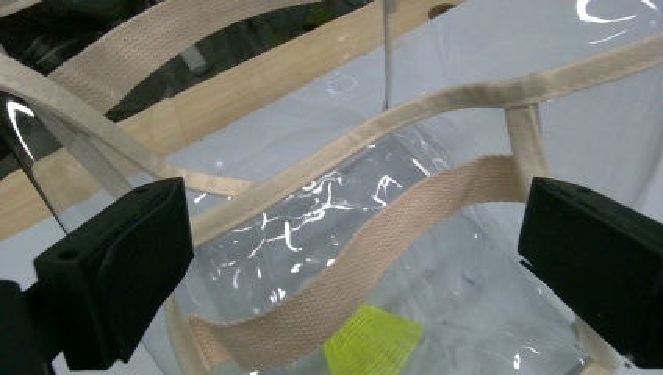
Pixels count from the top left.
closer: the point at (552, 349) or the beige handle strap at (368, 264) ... the beige handle strap at (368, 264)
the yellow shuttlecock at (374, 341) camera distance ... 0.229 meters
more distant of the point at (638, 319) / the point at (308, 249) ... the point at (308, 249)
